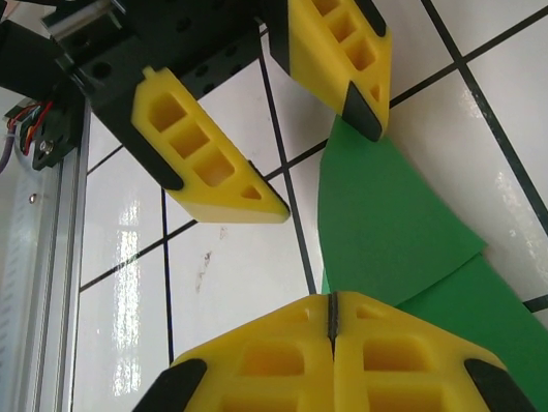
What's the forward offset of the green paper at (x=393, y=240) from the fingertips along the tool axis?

roughly 6.1 centimetres

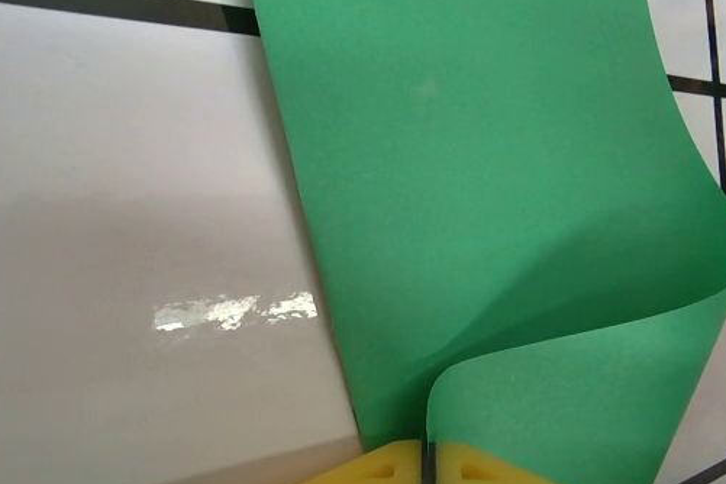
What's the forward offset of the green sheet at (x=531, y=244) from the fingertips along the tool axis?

roughly 3.2 centimetres

